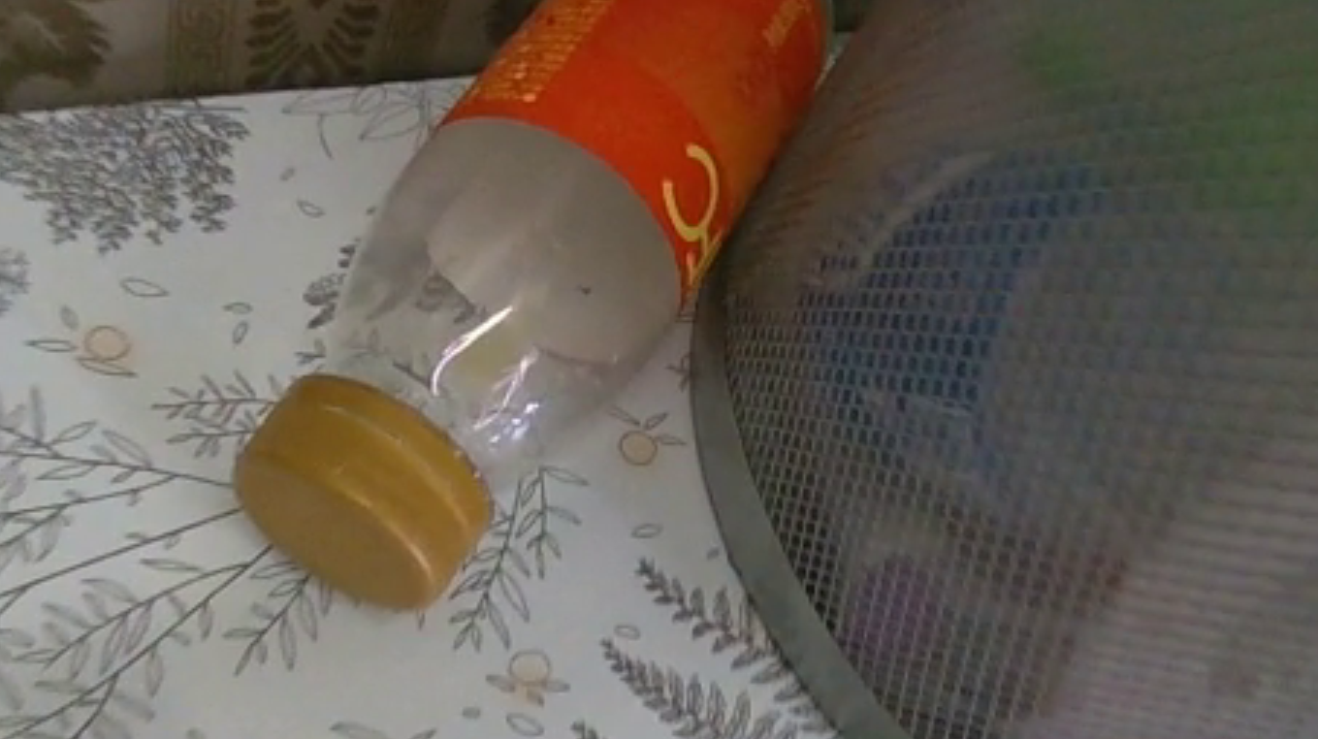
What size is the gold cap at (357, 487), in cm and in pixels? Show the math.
True span: about 3.8 cm
Opposite edges: (262, 421), (464, 563)
Apparent span = sqrt((464 - 262)^2 + (563 - 421)^2) = 247 px
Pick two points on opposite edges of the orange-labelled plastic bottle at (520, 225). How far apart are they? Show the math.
True span: about 5.3 cm
Opposite edges: (421, 151), (663, 333)
Apparent span = sqrt((663 - 421)^2 + (333 - 151)^2) = 303 px
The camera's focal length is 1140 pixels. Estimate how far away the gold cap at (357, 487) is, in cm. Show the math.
Depth = focal length * true span / apparent span = 1140 * 3.8 / 247 = 17.5 cm
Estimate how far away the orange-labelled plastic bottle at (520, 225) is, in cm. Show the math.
Depth = focal length * true span / apparent span = 1140 * 5.3 / 303 = 19.9 cm
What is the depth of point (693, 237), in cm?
20.4
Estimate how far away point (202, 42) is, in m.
0.248
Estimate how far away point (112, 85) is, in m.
0.247
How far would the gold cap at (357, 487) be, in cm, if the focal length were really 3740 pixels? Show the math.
Depth = focal length * true span / apparent span = 3740 * 3.8 / 247 = 57.5 cm
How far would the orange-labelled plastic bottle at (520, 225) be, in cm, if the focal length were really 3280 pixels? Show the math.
Depth = focal length * true span / apparent span = 3280 * 5.3 / 303 = 57.4 cm
